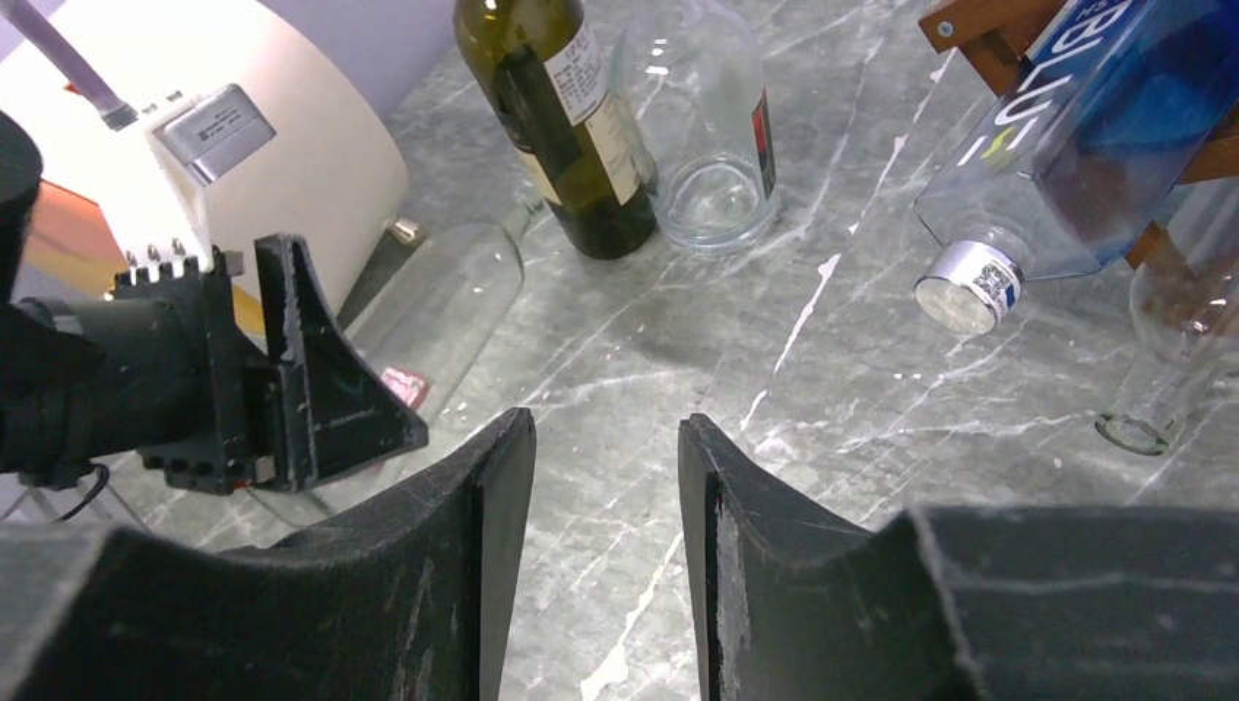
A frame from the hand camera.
The silver cap at (969, 285) never gets reached by a sideways scan starting at the image centre if the scan goes which way, left or right?
Answer: left
Suppose the image is rotated 180 degrees. Which of the silver cap at (969, 285) or the wine bottle at (531, 50) would end up nearer the bottom edge?
Answer: the wine bottle
If the photo is rotated 180 degrees, on which side of the silver cap at (969, 285) does the wine bottle at (531, 50) appear, left or right?
Answer: right
To pass between the blue-labelled bottle at (1051, 186) and the wine bottle at (531, 50) without going around either, which side of the wine bottle at (531, 50) should the fingers skim past, left or right?
Answer: right
If the blue-labelled bottle at (1051, 186) and the wine bottle at (531, 50) swapped places, would the blue-labelled bottle at (1051, 186) look bigger to the camera afterward?
Answer: no
